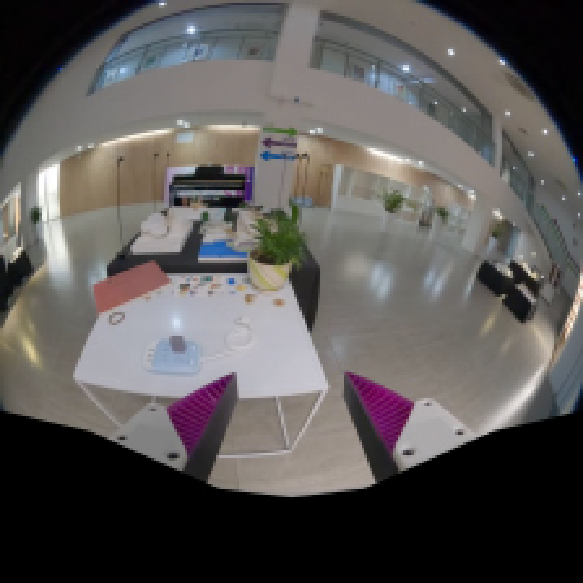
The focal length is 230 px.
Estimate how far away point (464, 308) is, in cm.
279.7
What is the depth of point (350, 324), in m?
2.18
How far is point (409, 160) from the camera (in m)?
4.87
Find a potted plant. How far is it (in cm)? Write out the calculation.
Position in the image: (279, 248)
Edges: (271, 291), (283, 211)
Apparent span = √((283 − 271)² + (291 − 211)²) = 81 px
Physical span ≈ 32.1 cm
Depth = focal length × physical span / apparent span = 230 × 32.1 / 81 = 91.1 cm
